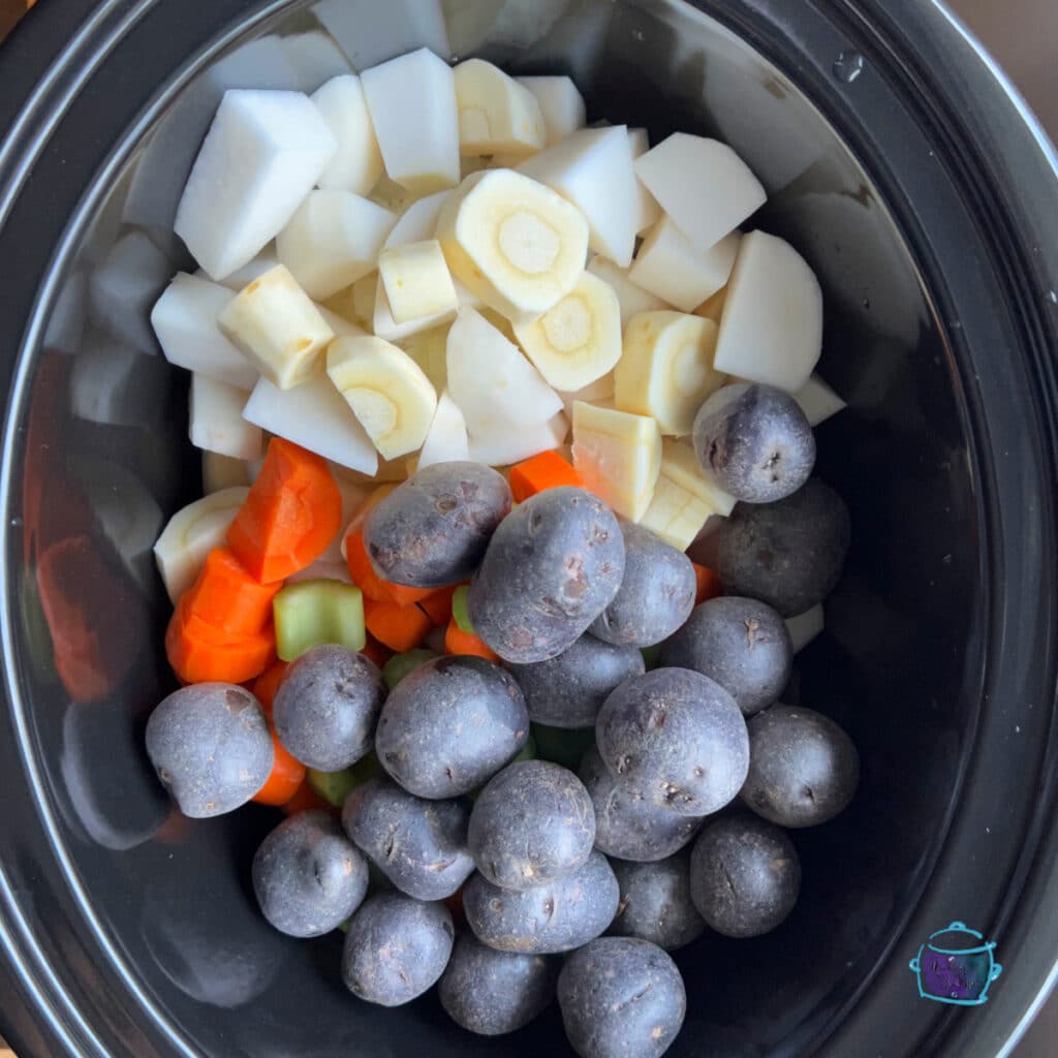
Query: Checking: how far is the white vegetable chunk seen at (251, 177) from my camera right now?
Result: about 15.9 inches
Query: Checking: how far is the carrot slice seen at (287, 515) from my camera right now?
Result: about 16.8 inches
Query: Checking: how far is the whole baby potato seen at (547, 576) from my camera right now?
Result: about 15.1 inches
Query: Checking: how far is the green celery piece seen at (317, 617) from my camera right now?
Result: about 17.5 inches
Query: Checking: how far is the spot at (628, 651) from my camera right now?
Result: about 16.9 inches
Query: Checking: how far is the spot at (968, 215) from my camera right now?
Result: about 14.7 inches
